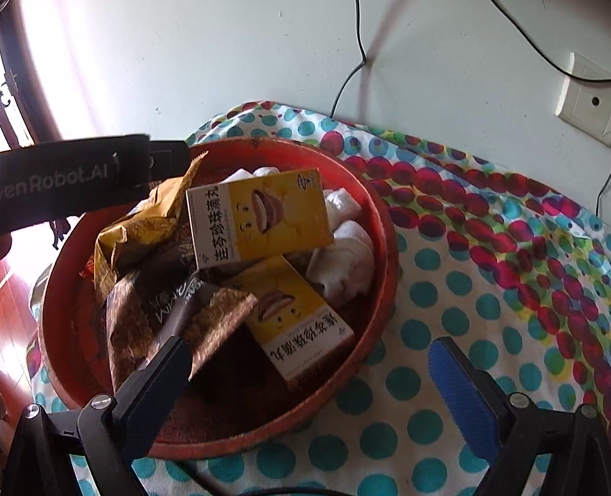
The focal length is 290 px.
Q: How far away from the viewer does the surface at (338, 126) sit?
A: 346 mm
Q: Can you tell me which is farther away, the red basin at (387, 239) or the yellow box at (257, 218)?
A: the red basin
Q: From where the camera stands, is the surface at (534, 313) or the surface at (277, 34) closer?
A: the surface at (534, 313)
Q: From the camera's viewpoint, is the surface at (433, 181) closer in than the surface at (337, 421)?
A: nope
Q: quick q: the surface at (225, 123) under 780 mm from the cam?
A: yep
Q: The surface at (439, 215) — depth?
A: 270 mm
Q: Q: distance between the yellow box at (257, 218) and the surface at (225, 123)?
A: 276 mm
